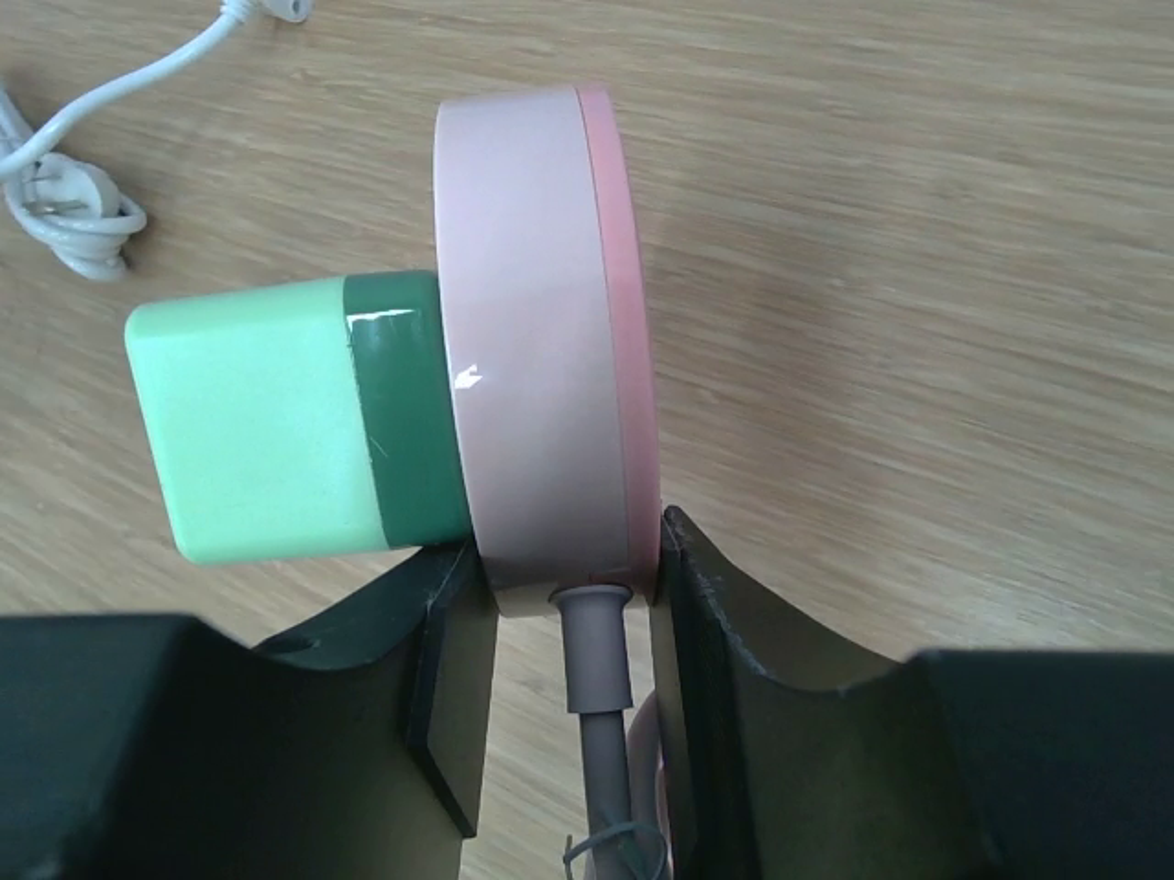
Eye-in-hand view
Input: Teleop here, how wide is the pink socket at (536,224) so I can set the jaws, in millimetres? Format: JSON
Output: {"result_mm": 27}
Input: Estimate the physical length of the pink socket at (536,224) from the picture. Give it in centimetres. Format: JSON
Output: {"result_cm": 7.4}
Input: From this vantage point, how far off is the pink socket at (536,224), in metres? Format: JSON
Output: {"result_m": 0.097}
